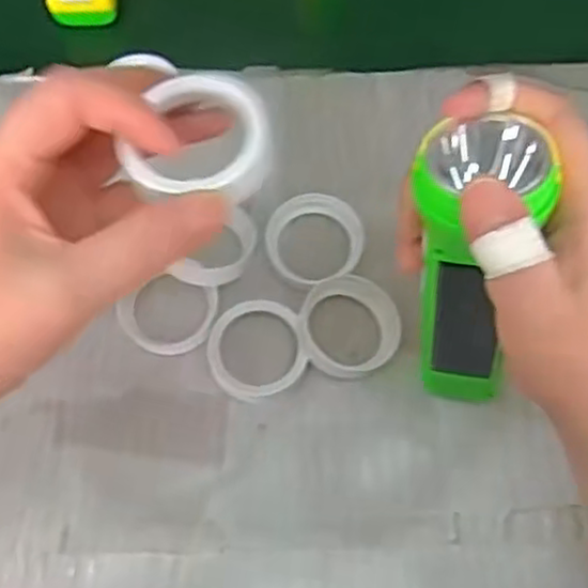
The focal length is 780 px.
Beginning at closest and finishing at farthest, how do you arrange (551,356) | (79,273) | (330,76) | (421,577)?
(79,273) < (551,356) < (421,577) < (330,76)

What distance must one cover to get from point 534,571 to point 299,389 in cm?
14.4

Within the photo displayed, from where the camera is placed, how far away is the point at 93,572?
0.376 metres

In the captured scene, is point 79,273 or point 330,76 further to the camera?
point 330,76

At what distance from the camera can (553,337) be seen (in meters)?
0.276

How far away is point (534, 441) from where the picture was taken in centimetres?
39.2

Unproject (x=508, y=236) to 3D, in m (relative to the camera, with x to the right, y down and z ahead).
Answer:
(0.070, -0.019, 0.253)

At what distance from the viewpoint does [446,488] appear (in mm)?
387

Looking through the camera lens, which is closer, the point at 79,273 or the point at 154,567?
the point at 79,273

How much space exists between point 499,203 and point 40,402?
26.6 cm

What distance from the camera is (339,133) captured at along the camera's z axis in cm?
45.2

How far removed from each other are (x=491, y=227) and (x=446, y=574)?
19.6cm

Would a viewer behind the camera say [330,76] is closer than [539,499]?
No

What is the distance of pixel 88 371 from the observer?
413 mm

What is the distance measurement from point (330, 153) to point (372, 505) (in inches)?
7.75

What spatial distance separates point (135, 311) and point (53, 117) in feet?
0.589

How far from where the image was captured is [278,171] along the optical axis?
17.58 inches

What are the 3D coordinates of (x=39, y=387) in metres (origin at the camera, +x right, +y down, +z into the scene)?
(-0.135, 0.050, 0.410)

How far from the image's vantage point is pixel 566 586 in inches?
14.69

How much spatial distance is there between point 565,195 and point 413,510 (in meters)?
0.180

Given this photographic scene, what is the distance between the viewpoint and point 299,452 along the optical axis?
39.9 centimetres

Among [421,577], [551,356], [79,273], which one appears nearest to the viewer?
[79,273]

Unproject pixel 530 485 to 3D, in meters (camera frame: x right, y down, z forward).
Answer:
(0.117, 0.095, 0.386)
